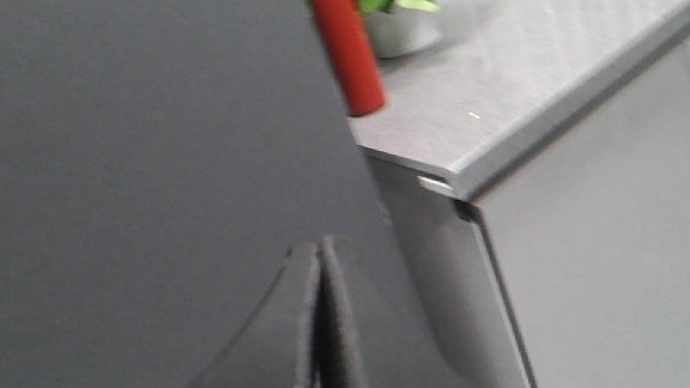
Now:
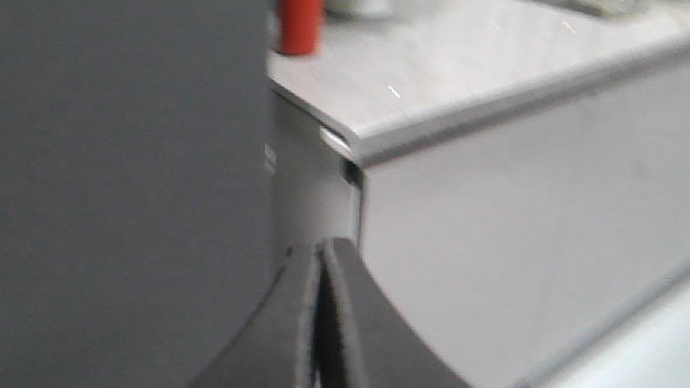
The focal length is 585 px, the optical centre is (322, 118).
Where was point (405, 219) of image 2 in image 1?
[534, 235]
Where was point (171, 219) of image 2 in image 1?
hidden
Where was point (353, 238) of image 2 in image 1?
[489, 271]
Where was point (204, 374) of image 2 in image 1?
on the gripper
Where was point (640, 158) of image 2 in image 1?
out of view
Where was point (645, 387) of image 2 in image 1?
out of view
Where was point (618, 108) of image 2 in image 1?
out of view
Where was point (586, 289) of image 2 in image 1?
out of view
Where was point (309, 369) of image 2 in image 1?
on the gripper
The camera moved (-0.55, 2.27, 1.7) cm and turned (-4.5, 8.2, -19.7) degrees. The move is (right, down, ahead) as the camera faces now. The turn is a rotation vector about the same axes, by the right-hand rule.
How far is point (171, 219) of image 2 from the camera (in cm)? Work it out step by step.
Same point in image 1: hidden, so can't triangulate
Depth by eye ≈ 52.2 cm
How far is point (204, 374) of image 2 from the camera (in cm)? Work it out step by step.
Same point in image 1: it moves with the camera, so can't triangulate
Depth by eye ≈ 7.2 cm
